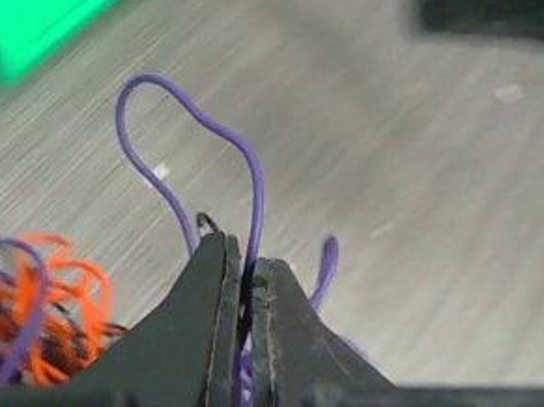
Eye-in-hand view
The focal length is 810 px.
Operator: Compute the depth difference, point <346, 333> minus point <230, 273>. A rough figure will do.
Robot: 8 in behind.
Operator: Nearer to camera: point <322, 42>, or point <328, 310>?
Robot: Point <328, 310>, I think.
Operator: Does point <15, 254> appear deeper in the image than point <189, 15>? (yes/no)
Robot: No
